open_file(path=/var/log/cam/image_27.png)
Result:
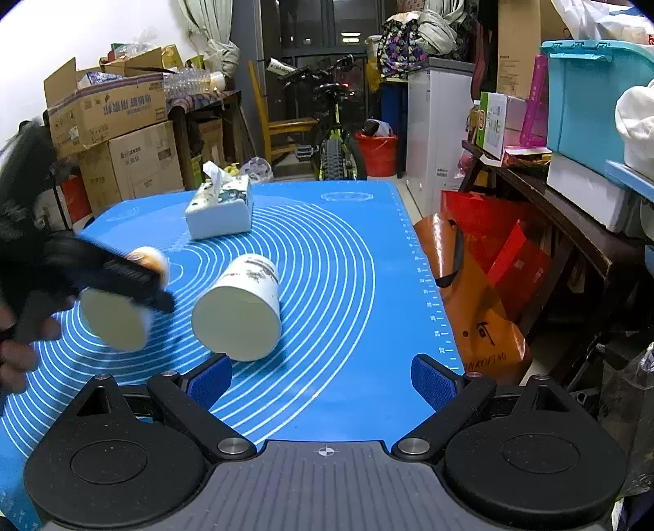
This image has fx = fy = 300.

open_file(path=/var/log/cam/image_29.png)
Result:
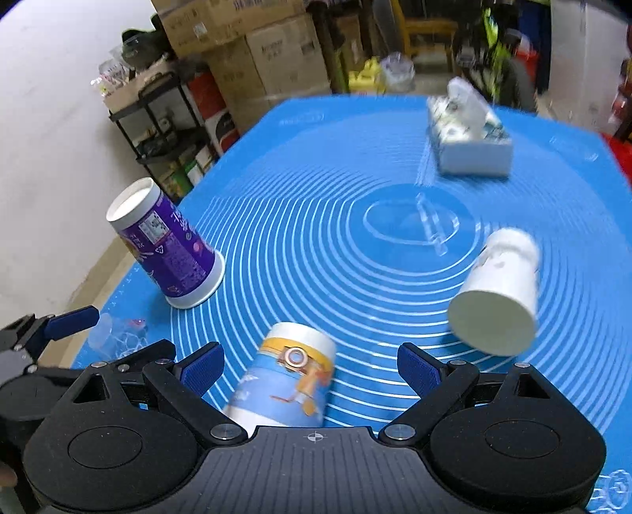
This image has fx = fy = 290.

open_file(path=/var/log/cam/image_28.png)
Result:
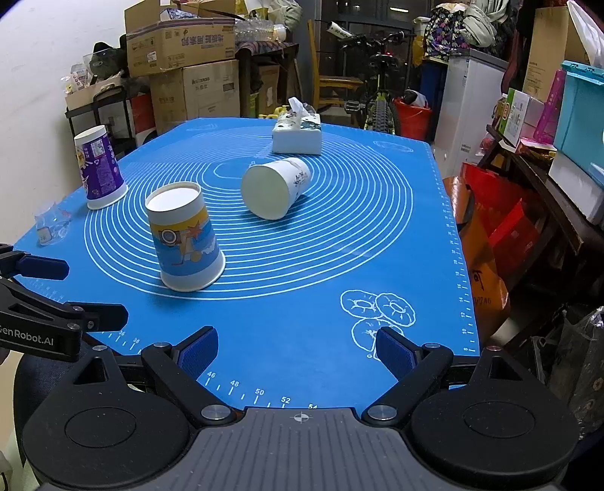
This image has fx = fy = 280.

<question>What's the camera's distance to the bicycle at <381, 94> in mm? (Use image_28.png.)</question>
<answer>About 1047 mm from the camera.</answer>
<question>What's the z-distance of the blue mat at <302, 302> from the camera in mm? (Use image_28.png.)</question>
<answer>249 mm or so.</answer>
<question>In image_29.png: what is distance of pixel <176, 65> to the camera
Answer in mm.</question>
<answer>Roughly 798 mm from the viewpoint.</answer>
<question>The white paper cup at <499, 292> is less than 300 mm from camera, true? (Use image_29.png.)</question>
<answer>Yes</answer>
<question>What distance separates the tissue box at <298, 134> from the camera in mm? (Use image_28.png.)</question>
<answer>Somewhere near 471 mm.</answer>
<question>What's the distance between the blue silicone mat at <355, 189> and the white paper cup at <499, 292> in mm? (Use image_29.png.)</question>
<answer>About 223 mm apart.</answer>
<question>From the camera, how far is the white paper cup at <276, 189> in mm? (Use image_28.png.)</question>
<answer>The depth is 318 mm.</answer>
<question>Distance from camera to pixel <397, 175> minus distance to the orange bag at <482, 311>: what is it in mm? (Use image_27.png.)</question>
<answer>Pixel <397, 175> sits 1438 mm further back.</answer>
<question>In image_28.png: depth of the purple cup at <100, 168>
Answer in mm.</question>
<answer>337 mm or so.</answer>
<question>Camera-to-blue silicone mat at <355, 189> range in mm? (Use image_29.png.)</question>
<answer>I'd estimate 335 mm.</answer>
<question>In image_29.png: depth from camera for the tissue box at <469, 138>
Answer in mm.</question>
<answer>The camera is 264 mm from the tissue box at <469, 138>.</answer>
